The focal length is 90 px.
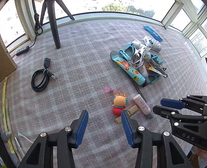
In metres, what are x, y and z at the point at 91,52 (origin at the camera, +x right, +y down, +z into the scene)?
(-0.035, -0.091, 0.236)

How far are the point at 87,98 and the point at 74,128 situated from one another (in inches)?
4.38

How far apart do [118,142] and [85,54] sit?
0.781 ft

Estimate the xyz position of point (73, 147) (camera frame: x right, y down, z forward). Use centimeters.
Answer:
(-2.8, 5.7, 6.1)

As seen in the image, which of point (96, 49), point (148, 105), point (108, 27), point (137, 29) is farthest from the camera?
point (137, 29)

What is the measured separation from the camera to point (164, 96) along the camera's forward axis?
22.4cm

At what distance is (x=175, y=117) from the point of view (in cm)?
9.0

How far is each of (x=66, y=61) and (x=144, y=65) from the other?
23.2 centimetres

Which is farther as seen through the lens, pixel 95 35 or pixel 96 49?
pixel 95 35

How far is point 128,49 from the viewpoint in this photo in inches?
10.50

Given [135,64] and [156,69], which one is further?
[156,69]

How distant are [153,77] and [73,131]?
0.254 metres

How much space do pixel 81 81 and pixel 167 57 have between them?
37.7 centimetres

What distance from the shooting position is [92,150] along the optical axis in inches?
5.67

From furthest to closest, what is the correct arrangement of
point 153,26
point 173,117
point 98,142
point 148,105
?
point 153,26, point 148,105, point 98,142, point 173,117

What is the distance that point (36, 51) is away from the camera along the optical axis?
0.698 ft

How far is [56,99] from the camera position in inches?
6.83

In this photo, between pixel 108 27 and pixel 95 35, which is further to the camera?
pixel 108 27

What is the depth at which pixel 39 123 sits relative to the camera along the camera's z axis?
0.144 m

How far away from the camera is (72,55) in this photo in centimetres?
22.3

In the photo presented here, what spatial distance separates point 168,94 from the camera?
0.231 meters

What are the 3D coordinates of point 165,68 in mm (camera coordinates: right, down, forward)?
(220, -61, 250)

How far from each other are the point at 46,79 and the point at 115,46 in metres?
0.221
